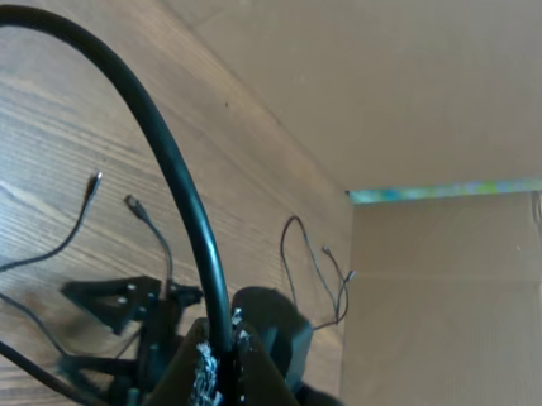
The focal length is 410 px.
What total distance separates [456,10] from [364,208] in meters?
0.674

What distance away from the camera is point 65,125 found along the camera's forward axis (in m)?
0.469

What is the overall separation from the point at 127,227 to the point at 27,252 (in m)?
0.138

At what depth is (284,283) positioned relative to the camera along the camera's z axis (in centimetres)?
86.4

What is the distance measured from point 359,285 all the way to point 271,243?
15.73 inches

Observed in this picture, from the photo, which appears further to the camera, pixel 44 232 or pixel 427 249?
pixel 427 249

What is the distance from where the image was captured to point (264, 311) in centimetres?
33.3

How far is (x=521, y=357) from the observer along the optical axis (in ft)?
2.994

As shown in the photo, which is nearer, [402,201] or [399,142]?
[399,142]

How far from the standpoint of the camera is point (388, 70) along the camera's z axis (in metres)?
0.733

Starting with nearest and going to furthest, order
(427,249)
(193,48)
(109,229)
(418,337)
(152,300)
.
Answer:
1. (152,300)
2. (109,229)
3. (193,48)
4. (418,337)
5. (427,249)

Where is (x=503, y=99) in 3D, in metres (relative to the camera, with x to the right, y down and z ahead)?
(0.411, -0.186, 0.770)

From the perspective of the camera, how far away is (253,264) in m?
0.777

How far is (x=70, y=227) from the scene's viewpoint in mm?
465

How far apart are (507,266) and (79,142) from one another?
950 millimetres

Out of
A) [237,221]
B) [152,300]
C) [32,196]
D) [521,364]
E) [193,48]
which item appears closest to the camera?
[152,300]

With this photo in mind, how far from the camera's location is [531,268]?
970 mm

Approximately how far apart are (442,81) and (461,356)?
1.985 feet

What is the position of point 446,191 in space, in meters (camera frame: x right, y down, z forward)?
(0.450, -0.030, 1.112)

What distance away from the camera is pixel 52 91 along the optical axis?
458 mm

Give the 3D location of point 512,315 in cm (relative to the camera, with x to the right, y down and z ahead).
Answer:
(52.1, 24.5, 94.9)

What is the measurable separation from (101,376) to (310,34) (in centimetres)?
57.9

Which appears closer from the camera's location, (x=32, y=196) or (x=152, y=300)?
(x=152, y=300)
